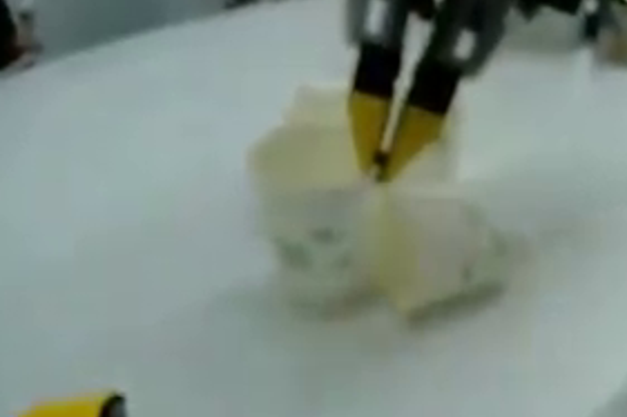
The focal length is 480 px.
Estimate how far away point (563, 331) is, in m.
0.269
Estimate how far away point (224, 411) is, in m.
0.225
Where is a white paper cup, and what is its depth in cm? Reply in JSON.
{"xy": [300, 159], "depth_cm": 27.4}
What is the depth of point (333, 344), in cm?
26.7
